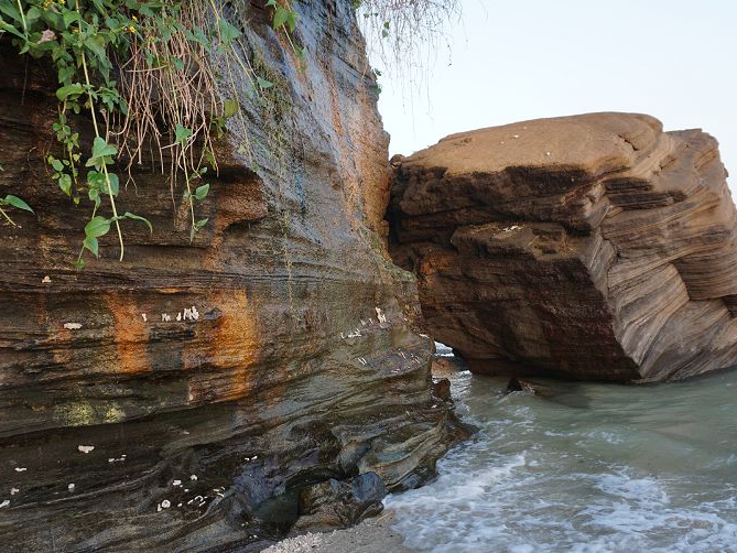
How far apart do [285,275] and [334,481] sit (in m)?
1.24

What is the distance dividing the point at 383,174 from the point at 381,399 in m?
3.21

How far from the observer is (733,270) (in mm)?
7055

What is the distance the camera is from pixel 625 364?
6555mm

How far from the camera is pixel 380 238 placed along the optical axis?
6.71 m

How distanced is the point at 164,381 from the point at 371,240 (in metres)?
2.82

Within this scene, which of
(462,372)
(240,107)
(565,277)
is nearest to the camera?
(240,107)

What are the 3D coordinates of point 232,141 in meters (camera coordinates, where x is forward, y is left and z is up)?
(3.45, 0.71, 0.71)

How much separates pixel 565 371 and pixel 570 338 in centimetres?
52

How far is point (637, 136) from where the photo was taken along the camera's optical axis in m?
6.76

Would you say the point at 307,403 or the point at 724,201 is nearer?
the point at 307,403

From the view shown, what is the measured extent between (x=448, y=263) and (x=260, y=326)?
374cm

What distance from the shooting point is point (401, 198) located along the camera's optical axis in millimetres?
7236

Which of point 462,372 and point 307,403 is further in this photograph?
point 462,372

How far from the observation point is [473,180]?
22.1 feet

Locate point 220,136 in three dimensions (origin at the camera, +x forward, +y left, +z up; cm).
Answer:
(337, 76, 73)

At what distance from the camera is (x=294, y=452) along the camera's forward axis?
3.98 m

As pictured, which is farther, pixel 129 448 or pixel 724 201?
pixel 724 201

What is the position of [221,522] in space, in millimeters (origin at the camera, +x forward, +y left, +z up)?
(3300, 737, -1244)

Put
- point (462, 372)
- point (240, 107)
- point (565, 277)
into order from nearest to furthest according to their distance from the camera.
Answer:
point (240, 107) → point (565, 277) → point (462, 372)

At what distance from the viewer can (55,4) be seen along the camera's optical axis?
2.59m

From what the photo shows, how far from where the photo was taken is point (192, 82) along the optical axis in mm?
3211

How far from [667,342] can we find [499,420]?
2504mm
